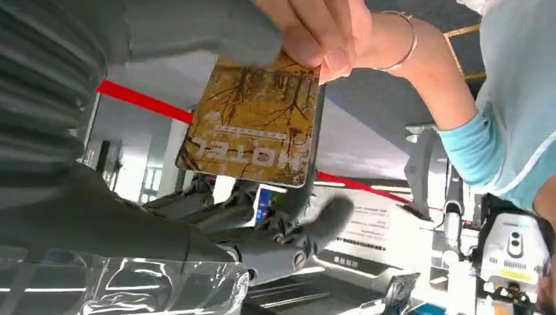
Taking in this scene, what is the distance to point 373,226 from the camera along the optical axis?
22.295 ft

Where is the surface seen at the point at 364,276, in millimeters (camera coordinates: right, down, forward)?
(1997, 2722, 6574)

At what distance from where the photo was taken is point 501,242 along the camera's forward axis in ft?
4.704

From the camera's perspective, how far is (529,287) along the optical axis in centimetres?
136.2

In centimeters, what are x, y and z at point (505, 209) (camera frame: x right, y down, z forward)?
(119.5, 25.9, 147.5)

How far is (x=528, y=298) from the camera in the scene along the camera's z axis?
138.4 centimetres

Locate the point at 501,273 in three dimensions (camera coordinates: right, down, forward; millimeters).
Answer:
(1130, 577, 1424)

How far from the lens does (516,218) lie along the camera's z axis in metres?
1.417

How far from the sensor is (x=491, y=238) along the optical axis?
1.463 metres

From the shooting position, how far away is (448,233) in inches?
63.61

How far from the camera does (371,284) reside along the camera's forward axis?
6454mm

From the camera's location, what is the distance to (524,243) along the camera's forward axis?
138.4 cm
